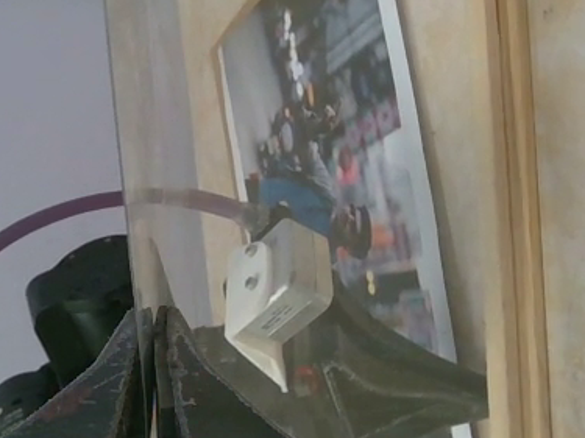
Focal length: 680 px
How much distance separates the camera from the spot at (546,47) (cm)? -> 34.9
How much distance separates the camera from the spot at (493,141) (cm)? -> 37.6
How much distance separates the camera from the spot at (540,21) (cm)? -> 35.2
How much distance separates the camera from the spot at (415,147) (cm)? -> 43.4
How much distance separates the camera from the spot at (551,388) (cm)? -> 36.8
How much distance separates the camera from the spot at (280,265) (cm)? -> 31.1
